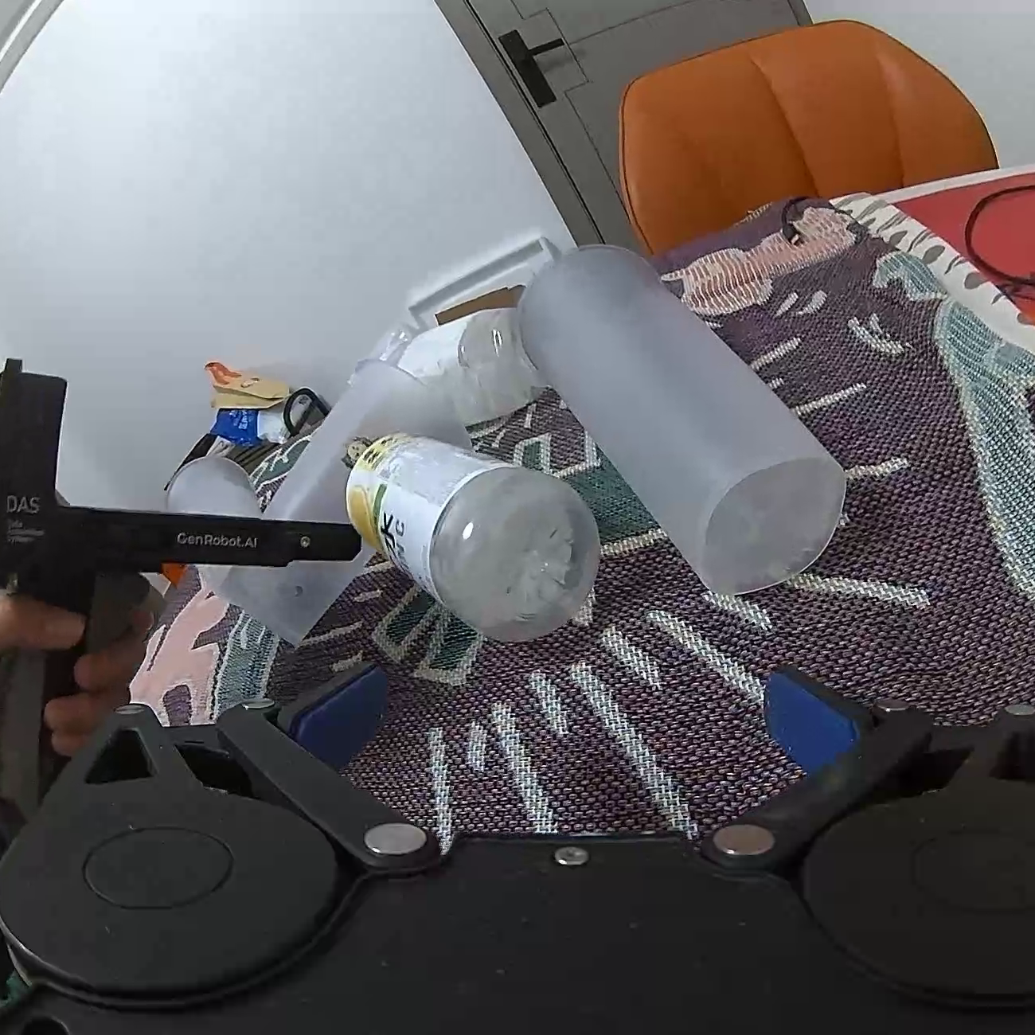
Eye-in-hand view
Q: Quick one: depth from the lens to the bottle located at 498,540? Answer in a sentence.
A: The camera is separated from the bottle located at 498,540 by 19.6 cm.
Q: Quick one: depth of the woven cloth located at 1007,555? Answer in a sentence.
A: The camera is separated from the woven cloth located at 1007,555 by 15.3 cm.
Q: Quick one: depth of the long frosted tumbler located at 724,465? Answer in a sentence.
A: The camera is separated from the long frosted tumbler located at 724,465 by 16.7 cm.
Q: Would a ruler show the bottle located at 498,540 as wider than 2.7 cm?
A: yes
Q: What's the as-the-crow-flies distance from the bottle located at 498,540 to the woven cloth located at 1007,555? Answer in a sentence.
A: The distance separating the bottle located at 498,540 and the woven cloth located at 1007,555 is roughly 16.9 cm.
